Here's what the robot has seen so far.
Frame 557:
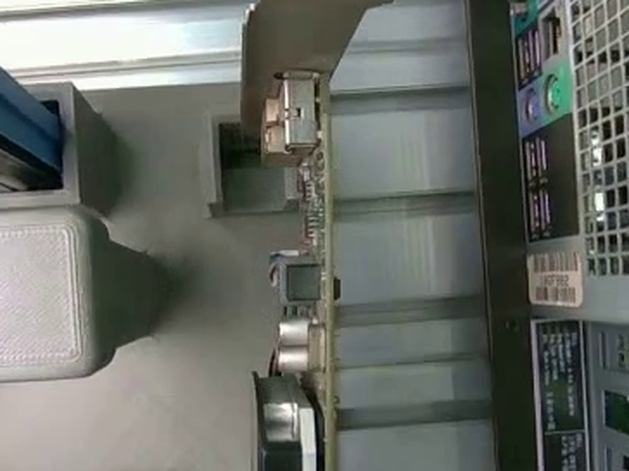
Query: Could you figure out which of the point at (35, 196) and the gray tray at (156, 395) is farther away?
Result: gray tray at (156, 395)
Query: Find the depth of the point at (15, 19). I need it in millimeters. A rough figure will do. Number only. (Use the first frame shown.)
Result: 259
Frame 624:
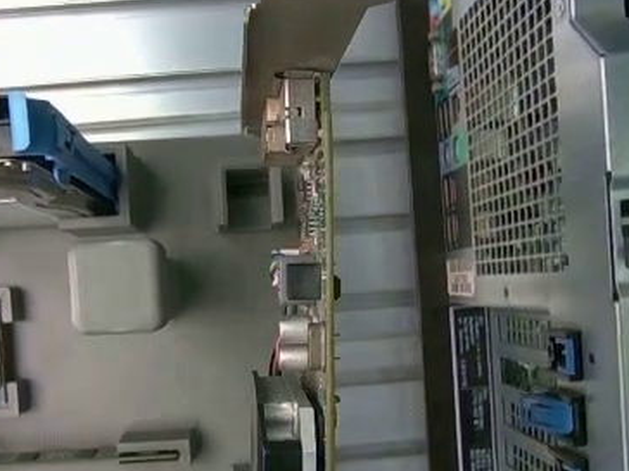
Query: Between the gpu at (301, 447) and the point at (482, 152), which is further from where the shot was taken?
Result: point at (482, 152)
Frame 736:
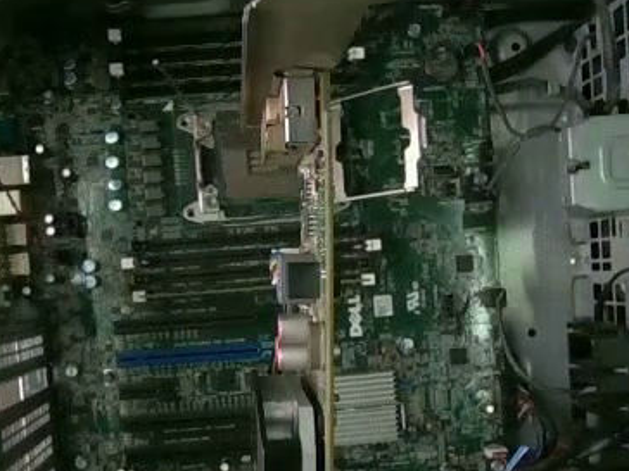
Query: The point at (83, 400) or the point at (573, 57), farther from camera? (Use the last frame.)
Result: point at (573, 57)
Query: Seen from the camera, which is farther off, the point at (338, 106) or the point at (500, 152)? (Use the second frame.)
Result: point at (338, 106)
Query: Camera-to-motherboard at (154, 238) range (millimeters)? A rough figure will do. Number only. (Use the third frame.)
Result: 419
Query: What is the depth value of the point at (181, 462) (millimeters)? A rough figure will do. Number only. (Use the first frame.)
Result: 245
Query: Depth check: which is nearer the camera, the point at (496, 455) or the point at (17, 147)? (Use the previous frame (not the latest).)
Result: point at (17, 147)
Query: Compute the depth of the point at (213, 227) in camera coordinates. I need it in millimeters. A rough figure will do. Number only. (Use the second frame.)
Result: 348
